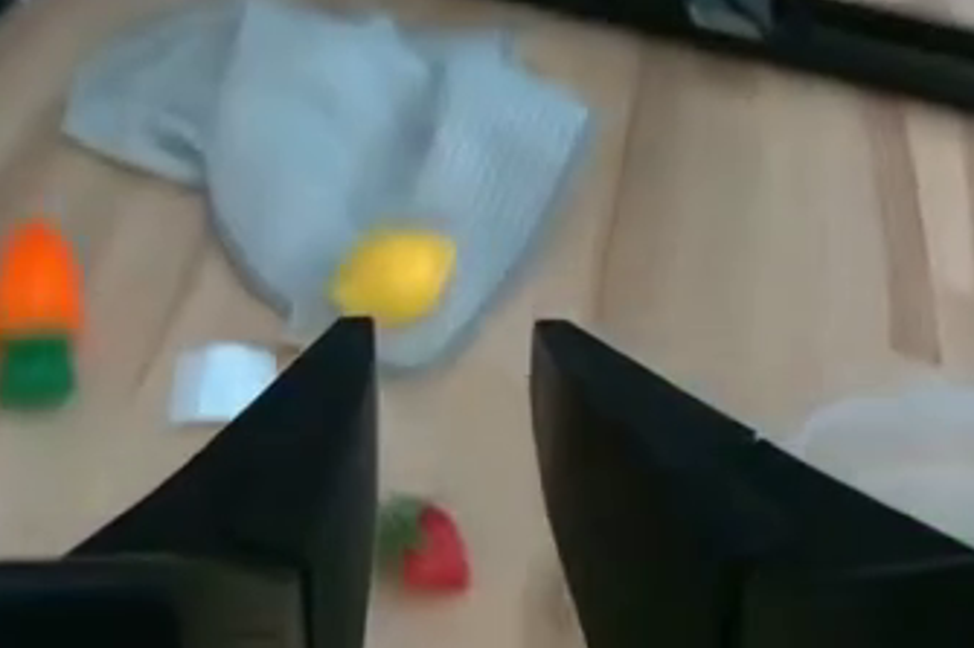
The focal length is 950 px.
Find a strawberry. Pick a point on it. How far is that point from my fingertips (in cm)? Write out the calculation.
Where the fingertips would meet: pixel (479, 361), depth ~ 10.9 cm
Strawberry: pixel (423, 539), depth ~ 34.8 cm
Forward = object depth - fingertip depth = 34.8 - 10.9 = 23.9 cm
Right of the fingertips ~ 0.3 cm
Down from the fingertips ~ 10.6 cm
Total distance = sqrt(forward**2 + right**2 + down**2) = sqrt(23.9**2 + 0.3**2 + 10.6**2) = 26.1 cm
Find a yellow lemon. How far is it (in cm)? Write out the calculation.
Location: (388, 283)
Edge pixels: (342, 262), (446, 287)
Span in pixels = sqrt((446 - 342)**2 + (287 - 262)**2) = 107 px
True span ~ 4.8 cm
Distance = focal length * true span / span in pixels = 950 * 4.8 / 107 = 42.6 cm
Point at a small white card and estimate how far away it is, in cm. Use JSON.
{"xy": [222, 373], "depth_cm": 40.8}
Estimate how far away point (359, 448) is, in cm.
7.6
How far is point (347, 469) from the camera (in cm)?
7.1
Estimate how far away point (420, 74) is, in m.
0.50
